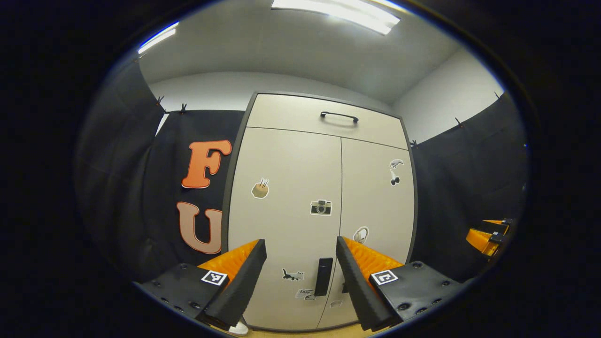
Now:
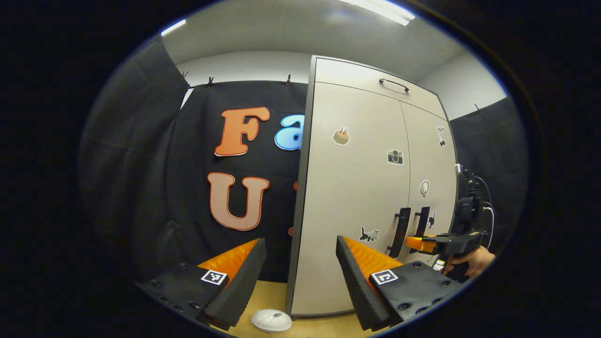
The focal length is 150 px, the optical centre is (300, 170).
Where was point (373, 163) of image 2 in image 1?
[293, 215]
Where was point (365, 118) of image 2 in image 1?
[290, 166]
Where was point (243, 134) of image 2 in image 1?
[206, 168]
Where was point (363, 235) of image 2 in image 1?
[286, 275]
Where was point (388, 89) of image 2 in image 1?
[329, 124]
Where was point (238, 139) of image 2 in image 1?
[202, 173]
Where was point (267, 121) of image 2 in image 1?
[229, 155]
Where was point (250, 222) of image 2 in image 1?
[213, 247]
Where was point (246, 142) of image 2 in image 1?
[209, 176]
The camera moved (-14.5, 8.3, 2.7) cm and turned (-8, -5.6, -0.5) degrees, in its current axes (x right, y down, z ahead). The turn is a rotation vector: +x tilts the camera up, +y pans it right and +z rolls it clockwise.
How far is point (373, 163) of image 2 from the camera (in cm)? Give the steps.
In image 1: (293, 215)
Lens distortion: too large to triangulate
Depth ≈ 29.7 cm
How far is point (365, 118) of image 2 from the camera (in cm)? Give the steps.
In image 1: (290, 166)
Lens distortion: too large to triangulate
Depth ≈ 31.3 cm
